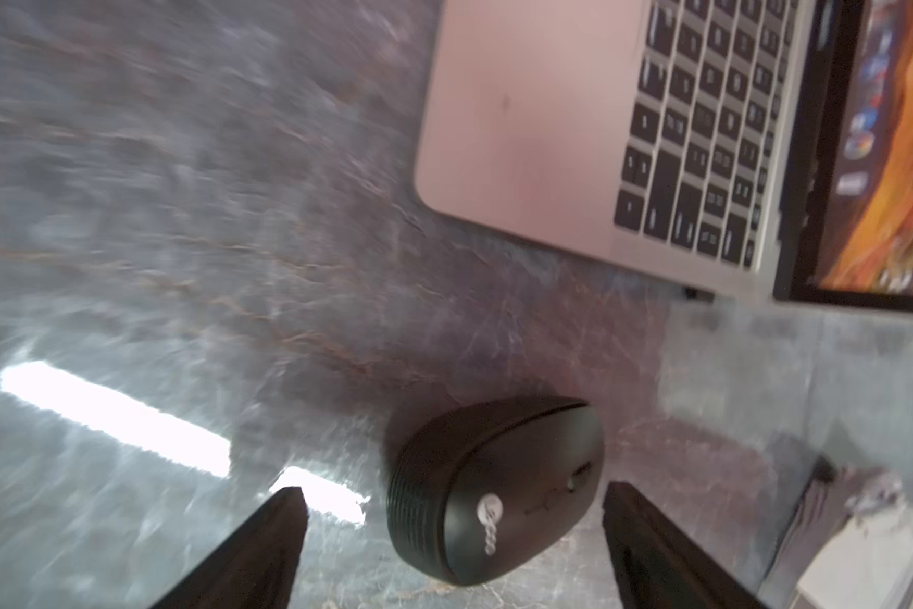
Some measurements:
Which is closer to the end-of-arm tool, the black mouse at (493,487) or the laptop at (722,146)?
The closer one is the black mouse.
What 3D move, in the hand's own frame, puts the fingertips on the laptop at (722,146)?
You'd move 13.9 cm right, 7.6 cm up and 13.5 cm forward.
